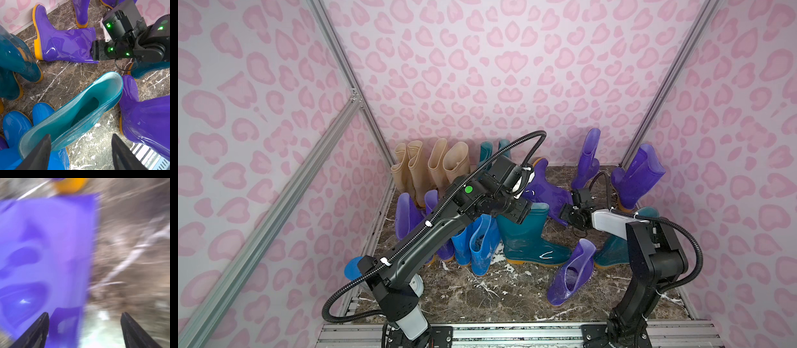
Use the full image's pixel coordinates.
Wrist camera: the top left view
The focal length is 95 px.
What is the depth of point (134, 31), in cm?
20.9
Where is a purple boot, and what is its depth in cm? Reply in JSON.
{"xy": [65, 44], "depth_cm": 41.1}
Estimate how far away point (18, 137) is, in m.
0.324
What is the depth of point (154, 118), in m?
0.225
